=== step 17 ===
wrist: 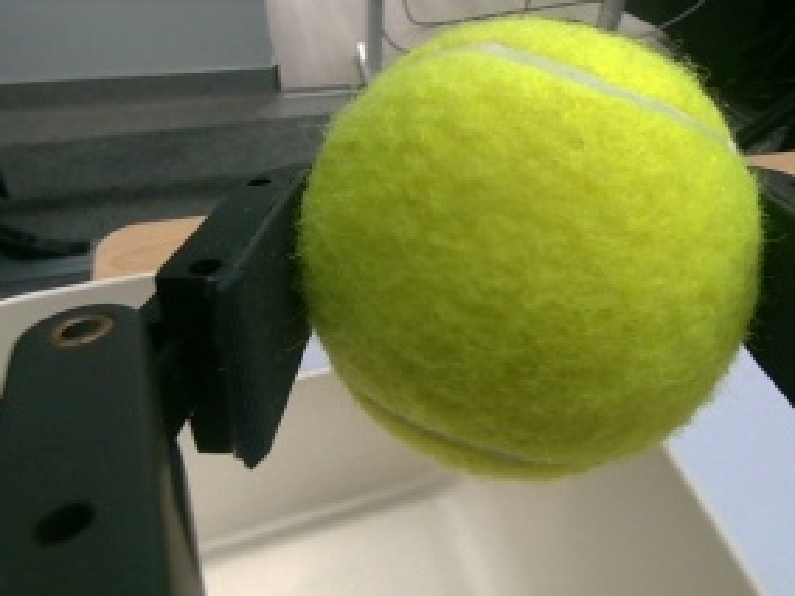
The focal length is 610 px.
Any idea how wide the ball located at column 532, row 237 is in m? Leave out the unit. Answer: 0.068
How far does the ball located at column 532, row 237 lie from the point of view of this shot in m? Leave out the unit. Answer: 0.076
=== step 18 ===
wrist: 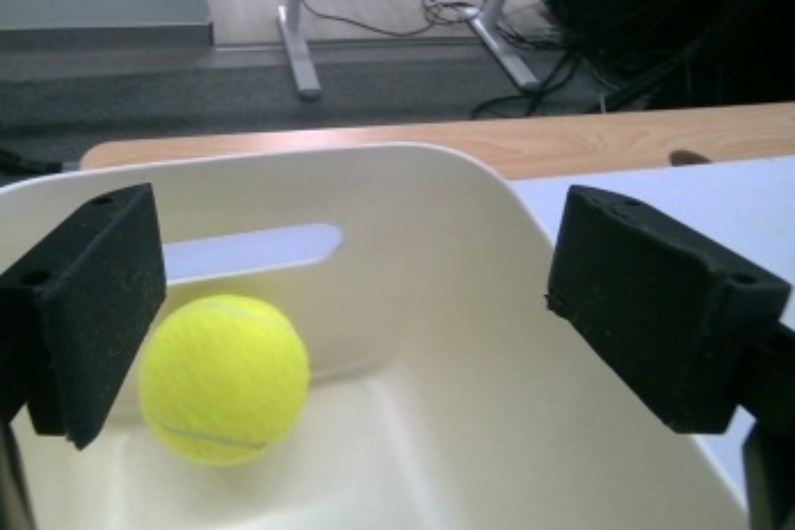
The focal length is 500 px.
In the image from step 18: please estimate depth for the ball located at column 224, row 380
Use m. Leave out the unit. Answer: 0.190
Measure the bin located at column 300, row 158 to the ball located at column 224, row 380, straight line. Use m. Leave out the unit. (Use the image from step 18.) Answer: 0.089
